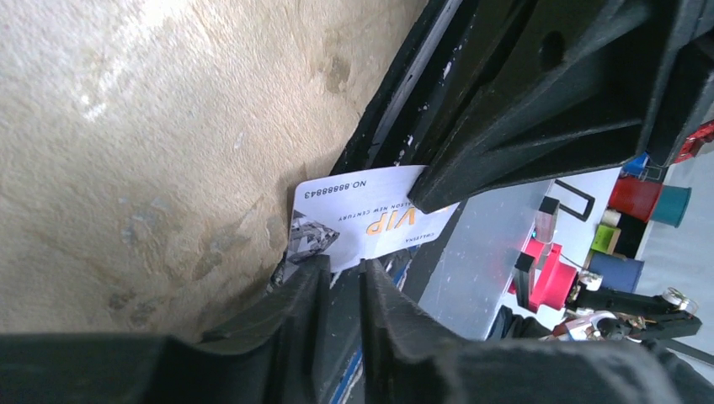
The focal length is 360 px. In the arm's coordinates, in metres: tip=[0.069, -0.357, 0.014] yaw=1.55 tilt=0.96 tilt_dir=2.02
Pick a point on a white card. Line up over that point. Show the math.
White card: pixel (358, 220)
Spot straight below the gripper: (327, 255)
Offset right in the image ≈ 0.013 m
Offset up in the image ≈ 0.013 m
Image right, in the arm's axes = (cos(yaw), sin(yaw)) = (cos(1.55), sin(1.55)) = (0.021, 1.000)
Image up, in the arm's axes = (-sin(yaw), cos(yaw)) = (-1.000, 0.021)
Move = offset right × image right + offset up × image up = 0.013 × (0.021, 1.000) + 0.013 × (-1.000, 0.021) = (-0.013, 0.013) m
Target = tip + move = (0.069, -0.357) + (-0.013, 0.013) = (0.056, -0.344) m
Distance to move = √((-0.013)² + 0.013²) = 0.018 m
Already lined up (within 0.02 m)? 0.018 < 0.02, so yes
